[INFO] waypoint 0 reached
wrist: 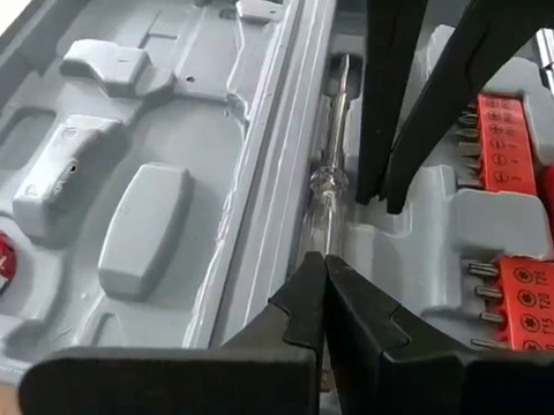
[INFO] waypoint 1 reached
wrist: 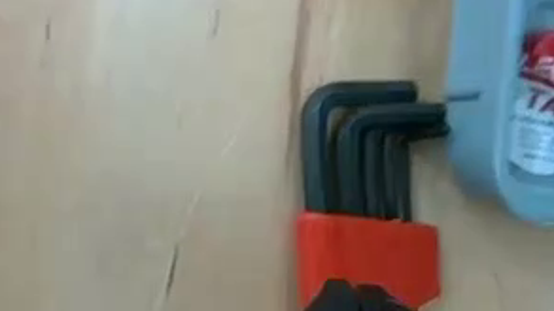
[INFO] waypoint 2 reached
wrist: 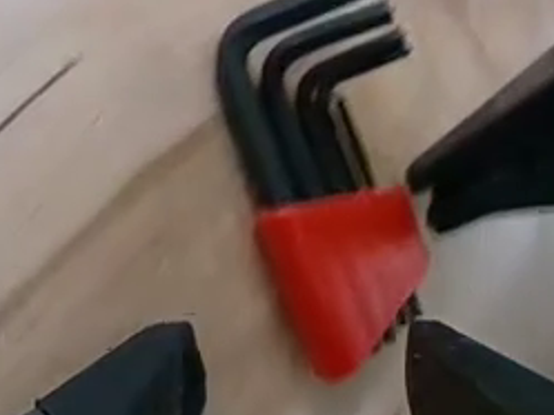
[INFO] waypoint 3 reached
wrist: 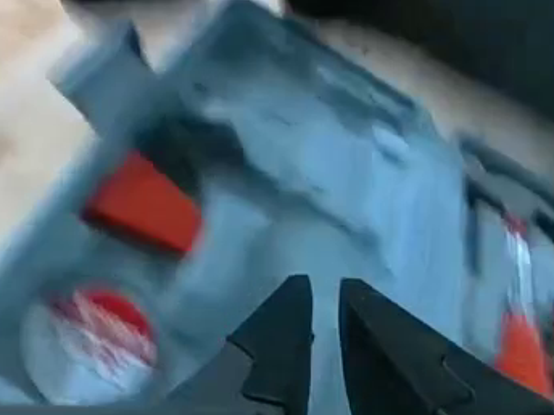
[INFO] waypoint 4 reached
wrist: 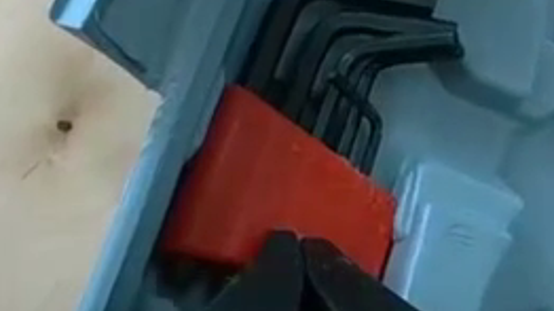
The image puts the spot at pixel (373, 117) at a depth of 0.135 metres.
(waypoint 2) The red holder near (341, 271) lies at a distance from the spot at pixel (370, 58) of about 0.039 metres.
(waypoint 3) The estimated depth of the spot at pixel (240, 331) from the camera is 0.078 metres.
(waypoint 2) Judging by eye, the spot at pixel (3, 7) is 0.092 metres from the camera.
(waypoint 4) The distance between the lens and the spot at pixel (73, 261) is 0.116 metres.
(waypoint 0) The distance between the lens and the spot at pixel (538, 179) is 0.135 metres.
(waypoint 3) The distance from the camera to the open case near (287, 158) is 0.227 metres.
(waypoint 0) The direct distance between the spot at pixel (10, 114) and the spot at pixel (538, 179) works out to 0.209 metres.
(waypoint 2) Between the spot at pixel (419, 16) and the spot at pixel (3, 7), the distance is 0.088 metres.
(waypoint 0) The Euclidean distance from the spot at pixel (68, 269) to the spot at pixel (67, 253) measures 0.006 metres.
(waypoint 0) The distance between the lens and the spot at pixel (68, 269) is 0.125 metres.
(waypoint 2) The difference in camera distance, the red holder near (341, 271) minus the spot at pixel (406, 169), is -0.023 metres.
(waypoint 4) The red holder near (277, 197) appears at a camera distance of 0.118 metres.
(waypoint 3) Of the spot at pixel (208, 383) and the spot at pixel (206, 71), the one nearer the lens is the spot at pixel (208, 383).
